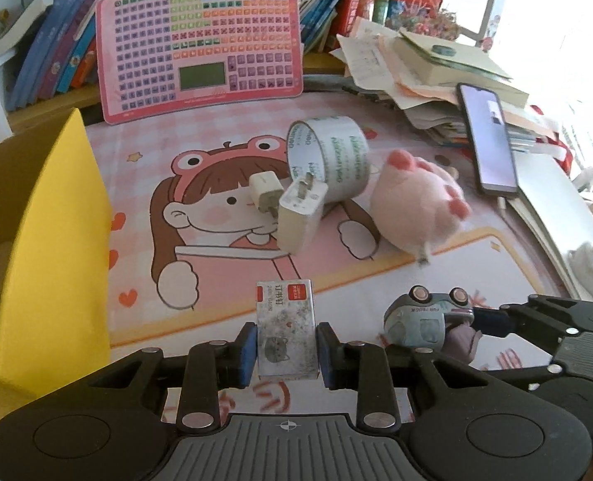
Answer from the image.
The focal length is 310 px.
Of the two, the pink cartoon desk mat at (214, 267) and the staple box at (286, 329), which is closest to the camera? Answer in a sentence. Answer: The staple box is in front.
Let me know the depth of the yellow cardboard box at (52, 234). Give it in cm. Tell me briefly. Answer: Close to 13.7 centimeters.
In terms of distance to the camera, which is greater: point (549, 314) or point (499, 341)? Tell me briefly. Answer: Point (499, 341), I'd say.
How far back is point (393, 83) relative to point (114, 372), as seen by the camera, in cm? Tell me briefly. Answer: Just about 29.7 centimeters.
